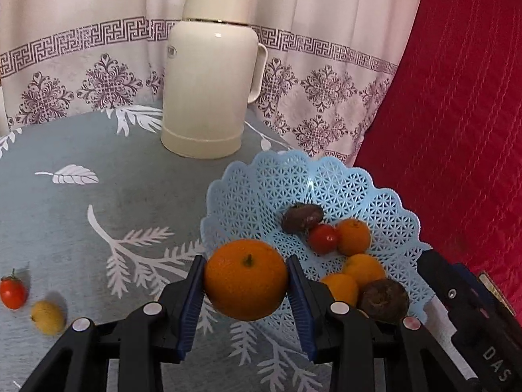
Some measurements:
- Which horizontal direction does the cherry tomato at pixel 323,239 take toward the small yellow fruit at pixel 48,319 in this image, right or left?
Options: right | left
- left
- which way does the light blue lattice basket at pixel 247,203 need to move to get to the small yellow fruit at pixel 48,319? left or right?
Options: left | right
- left
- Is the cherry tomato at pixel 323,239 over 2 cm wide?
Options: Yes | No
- Yes
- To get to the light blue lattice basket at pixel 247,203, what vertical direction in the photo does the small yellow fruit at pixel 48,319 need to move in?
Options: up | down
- up
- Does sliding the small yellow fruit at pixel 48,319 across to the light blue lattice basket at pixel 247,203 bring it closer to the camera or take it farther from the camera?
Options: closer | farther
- farther
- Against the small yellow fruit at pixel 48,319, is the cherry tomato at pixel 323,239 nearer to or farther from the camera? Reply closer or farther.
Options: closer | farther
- farther
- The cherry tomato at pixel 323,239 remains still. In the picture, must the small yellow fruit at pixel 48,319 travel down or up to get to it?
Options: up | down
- up
